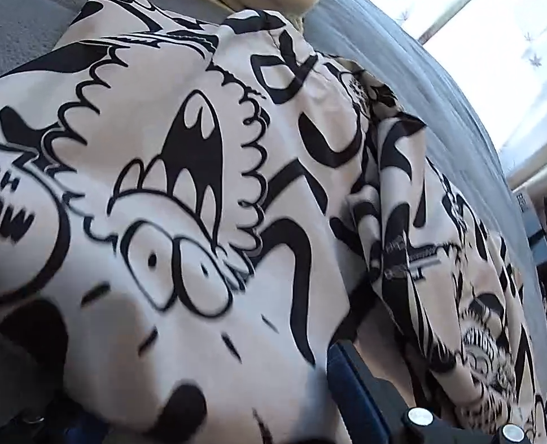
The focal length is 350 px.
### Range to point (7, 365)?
7.9 centimeters

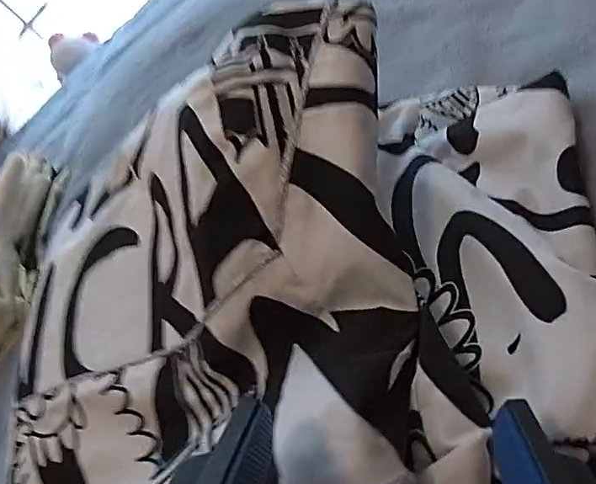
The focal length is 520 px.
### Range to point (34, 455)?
22.1 centimeters

